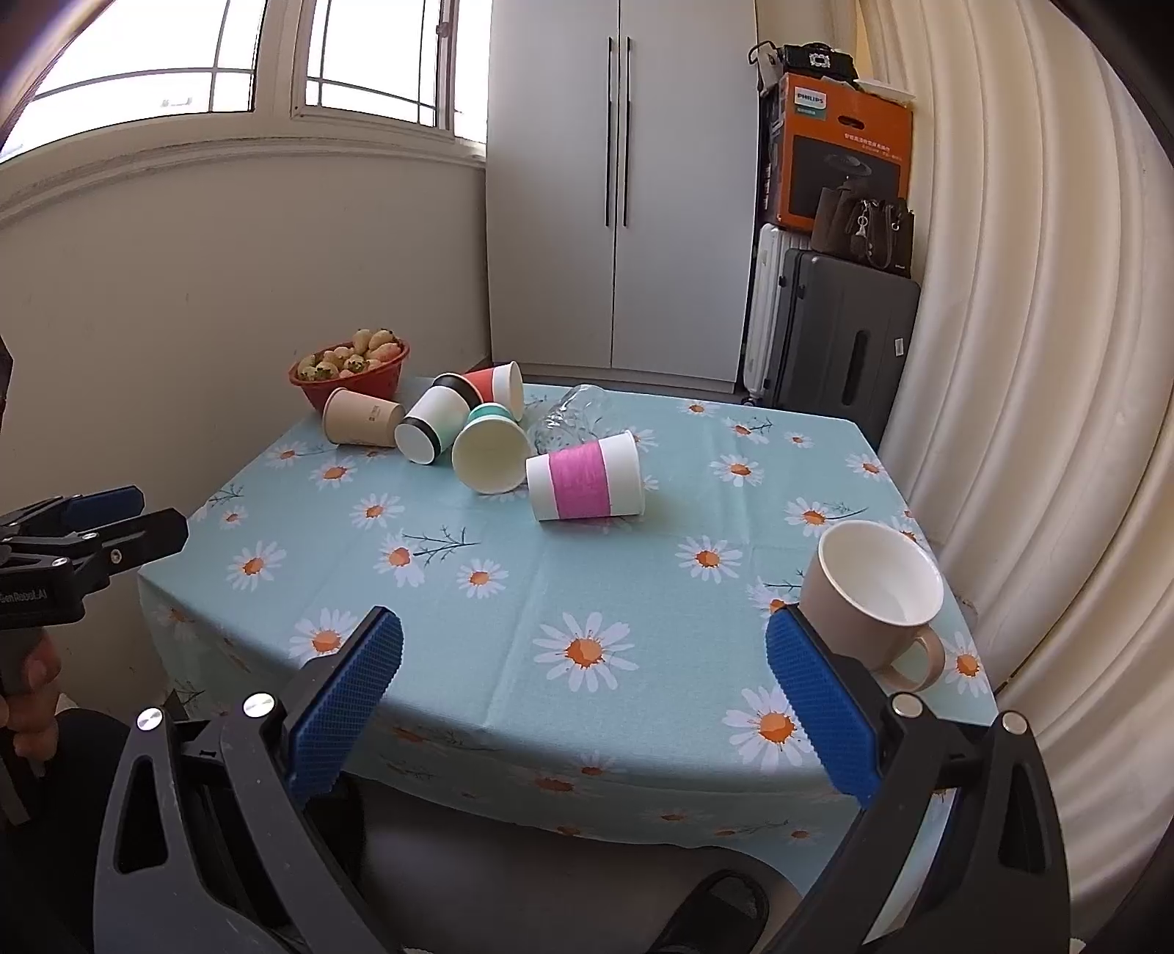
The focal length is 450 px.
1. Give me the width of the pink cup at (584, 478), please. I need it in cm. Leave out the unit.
6.2
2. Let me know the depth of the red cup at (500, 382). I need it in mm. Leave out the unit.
510
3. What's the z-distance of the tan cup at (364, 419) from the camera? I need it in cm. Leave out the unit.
46.9
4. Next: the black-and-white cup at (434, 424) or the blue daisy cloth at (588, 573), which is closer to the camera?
blue daisy cloth
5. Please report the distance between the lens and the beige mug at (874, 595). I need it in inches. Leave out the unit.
11.1
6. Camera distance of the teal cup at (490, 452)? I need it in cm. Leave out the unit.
41.0
